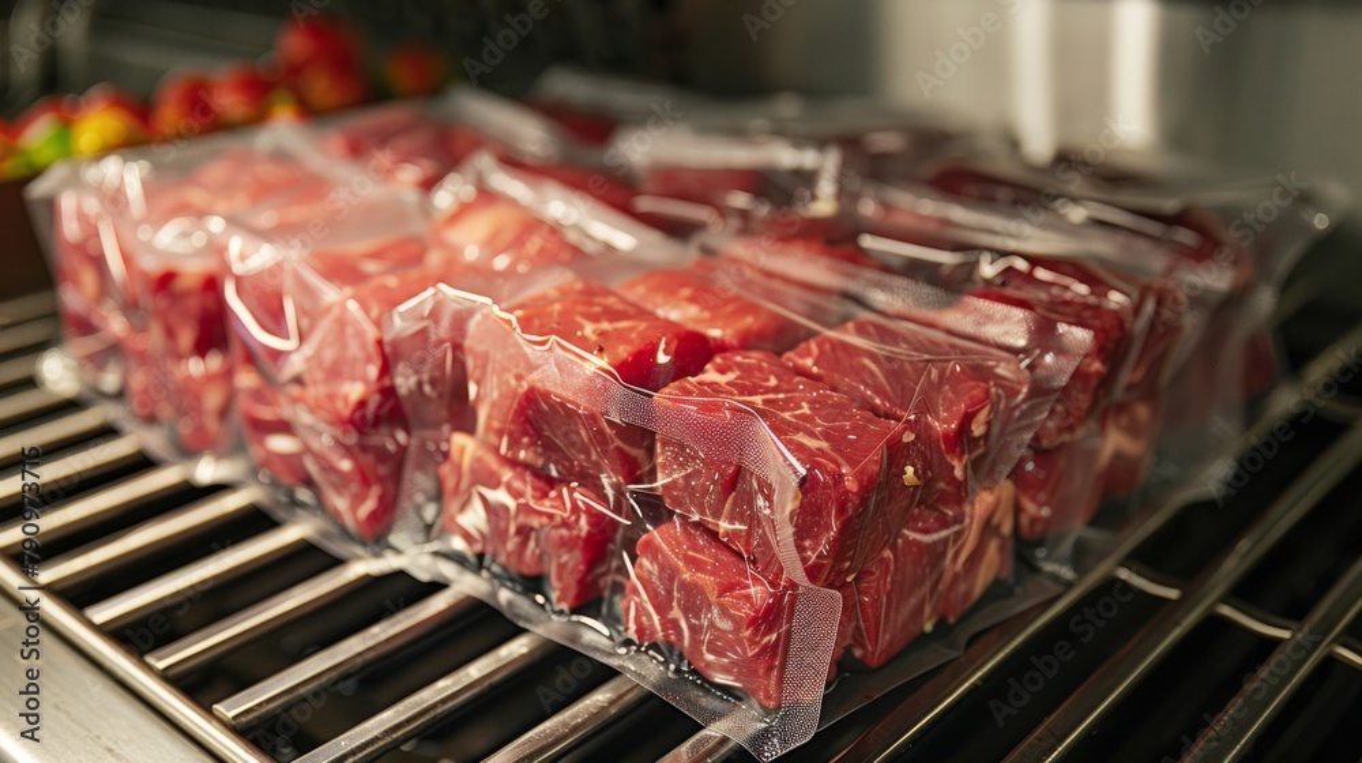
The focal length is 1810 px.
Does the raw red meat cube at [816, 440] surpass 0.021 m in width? yes
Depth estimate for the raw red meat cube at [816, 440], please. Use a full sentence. Seen from the camera, the raw red meat cube at [816, 440] lies at a depth of 0.390 m.
